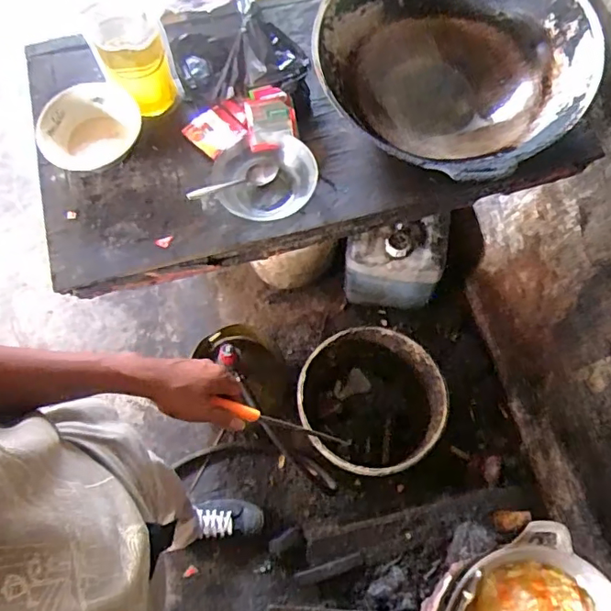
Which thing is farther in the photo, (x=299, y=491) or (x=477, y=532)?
(x=299, y=491)

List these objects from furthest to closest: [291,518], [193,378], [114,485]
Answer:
[291,518]
[193,378]
[114,485]

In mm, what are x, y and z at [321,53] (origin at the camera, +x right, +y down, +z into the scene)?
(24, -381, 809)

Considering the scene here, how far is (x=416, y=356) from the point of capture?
120.2cm

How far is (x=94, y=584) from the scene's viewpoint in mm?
363

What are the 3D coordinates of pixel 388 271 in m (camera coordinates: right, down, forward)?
(0.204, -0.085, 1.313)

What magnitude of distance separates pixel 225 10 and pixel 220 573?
1.23 meters

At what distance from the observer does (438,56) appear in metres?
0.94

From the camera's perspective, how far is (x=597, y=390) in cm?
105.2

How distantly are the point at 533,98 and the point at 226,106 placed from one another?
497mm

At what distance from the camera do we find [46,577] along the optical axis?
1.042ft

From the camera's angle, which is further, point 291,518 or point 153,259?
point 291,518

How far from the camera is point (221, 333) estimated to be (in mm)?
1281

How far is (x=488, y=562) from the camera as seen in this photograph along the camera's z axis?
0.74 meters

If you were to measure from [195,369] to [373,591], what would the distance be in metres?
0.51

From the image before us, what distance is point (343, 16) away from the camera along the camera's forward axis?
85.6cm

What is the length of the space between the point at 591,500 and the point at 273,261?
3.061ft

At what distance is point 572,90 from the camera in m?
0.80

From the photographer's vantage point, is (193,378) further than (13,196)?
No

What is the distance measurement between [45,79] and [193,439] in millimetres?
899

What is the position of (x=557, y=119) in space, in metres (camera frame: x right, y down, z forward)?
(0.368, -0.272, 0.782)

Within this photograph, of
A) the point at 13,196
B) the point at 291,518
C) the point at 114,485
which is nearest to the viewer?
the point at 114,485

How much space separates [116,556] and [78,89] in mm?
711
